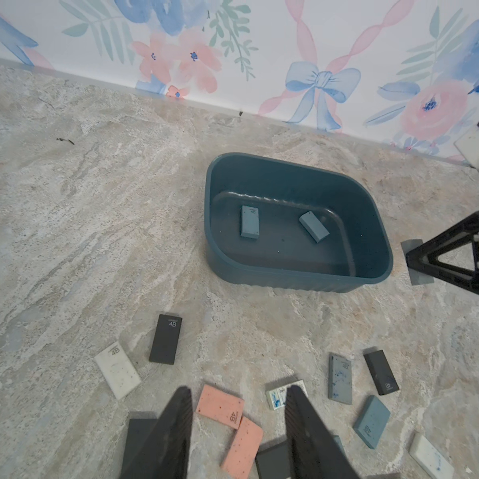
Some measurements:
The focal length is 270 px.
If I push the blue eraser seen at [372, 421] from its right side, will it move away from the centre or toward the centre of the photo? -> toward the centre
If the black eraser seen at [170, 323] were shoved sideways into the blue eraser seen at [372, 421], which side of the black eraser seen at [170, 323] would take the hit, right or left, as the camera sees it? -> right
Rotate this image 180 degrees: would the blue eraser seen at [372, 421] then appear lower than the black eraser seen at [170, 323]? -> no
